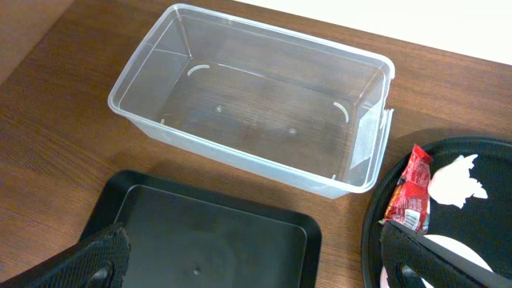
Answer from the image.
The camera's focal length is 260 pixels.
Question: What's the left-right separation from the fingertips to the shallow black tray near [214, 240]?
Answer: Should be 54 millimeters to the left.

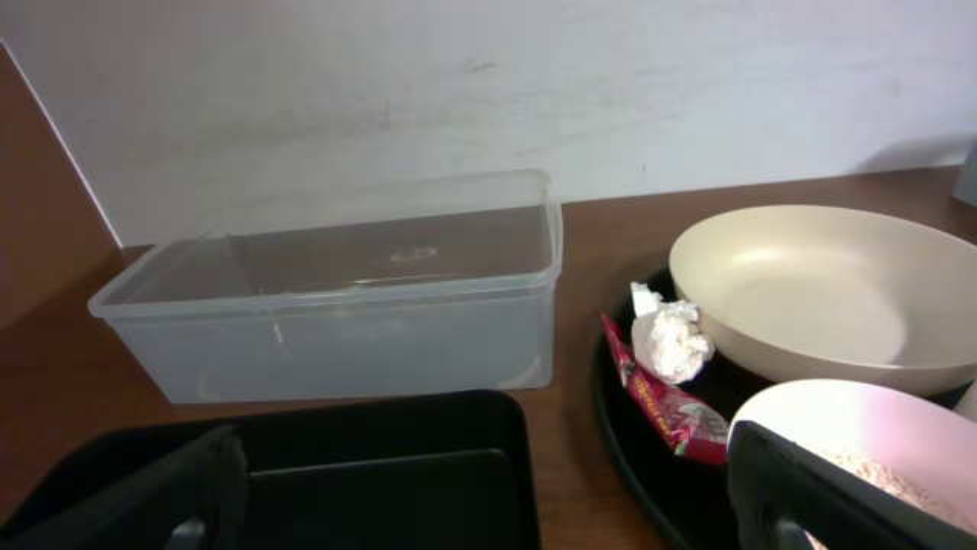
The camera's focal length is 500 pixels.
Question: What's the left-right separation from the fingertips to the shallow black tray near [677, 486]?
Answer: Should be 99 millimeters to the right.

